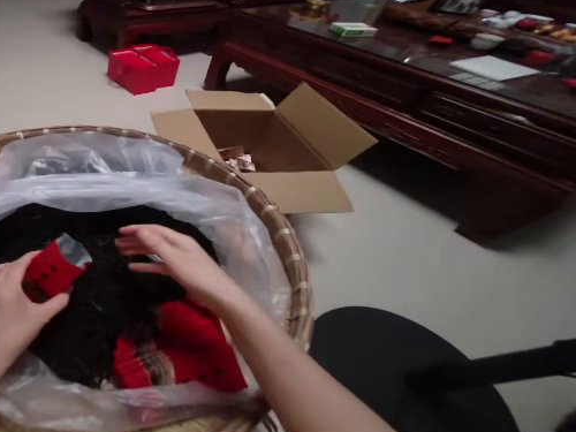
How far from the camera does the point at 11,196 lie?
0.357 metres

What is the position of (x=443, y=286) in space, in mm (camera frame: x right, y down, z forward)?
(482, 296, 1798)

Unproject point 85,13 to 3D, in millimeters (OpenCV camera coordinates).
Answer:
(-1077, -1601, 1681)

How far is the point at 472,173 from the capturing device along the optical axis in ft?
5.043

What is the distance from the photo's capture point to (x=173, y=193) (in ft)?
1.684

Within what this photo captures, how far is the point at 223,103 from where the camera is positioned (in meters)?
1.281

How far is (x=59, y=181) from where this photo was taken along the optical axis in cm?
41.5

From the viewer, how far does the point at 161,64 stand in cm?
158.3

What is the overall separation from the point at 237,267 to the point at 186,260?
21.0cm

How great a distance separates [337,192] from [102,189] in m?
0.767

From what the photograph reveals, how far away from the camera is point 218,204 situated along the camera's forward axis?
1.876 feet

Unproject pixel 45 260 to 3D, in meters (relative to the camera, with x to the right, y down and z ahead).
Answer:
(-0.251, 0.080, 0.364)

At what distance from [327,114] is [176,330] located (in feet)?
2.872

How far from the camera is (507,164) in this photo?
1469 mm

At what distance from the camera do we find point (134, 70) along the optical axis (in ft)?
4.893
